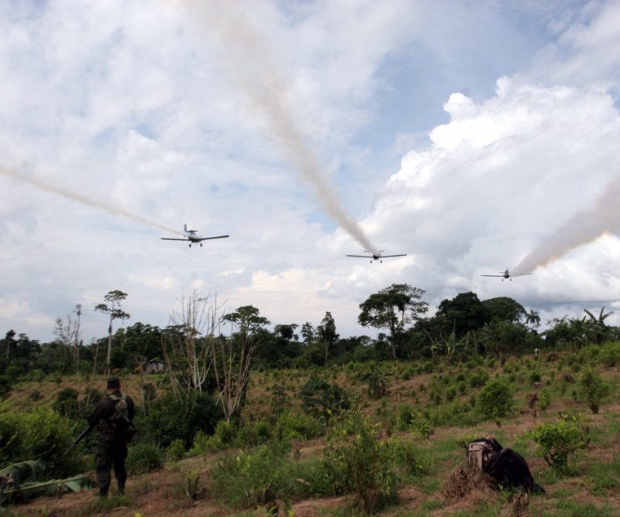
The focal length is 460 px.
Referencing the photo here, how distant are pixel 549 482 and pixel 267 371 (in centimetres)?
2962

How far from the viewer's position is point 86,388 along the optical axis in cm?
2566

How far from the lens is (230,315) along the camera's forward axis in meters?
21.3

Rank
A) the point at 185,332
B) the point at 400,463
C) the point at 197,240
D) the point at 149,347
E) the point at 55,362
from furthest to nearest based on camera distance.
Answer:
the point at 55,362, the point at 149,347, the point at 185,332, the point at 197,240, the point at 400,463

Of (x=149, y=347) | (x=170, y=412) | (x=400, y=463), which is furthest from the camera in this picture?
(x=149, y=347)

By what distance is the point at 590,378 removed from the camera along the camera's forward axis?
1021cm

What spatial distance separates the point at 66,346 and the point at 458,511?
43.0 m

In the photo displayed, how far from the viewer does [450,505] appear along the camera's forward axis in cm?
479

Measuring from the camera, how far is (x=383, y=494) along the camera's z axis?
5066mm

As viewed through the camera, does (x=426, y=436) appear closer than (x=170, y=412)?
Yes

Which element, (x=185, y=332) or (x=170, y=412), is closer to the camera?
(x=170, y=412)

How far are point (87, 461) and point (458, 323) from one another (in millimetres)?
39047

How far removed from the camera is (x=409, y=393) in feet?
71.7

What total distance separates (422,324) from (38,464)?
124ft

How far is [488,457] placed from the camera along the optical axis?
5.12m

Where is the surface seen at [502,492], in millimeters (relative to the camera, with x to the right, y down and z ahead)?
(1959, 2392, 4672)

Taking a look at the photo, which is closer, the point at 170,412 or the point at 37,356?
the point at 170,412

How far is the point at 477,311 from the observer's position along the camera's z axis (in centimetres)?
4408

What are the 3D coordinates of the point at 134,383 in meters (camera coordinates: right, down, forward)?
(-11.41, 8.13, 29.75)

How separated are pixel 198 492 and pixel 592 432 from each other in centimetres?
640

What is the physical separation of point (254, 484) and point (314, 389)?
12.9 m

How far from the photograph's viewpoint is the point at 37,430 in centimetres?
748

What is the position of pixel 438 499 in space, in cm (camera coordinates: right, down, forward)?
(140, 263, 499)
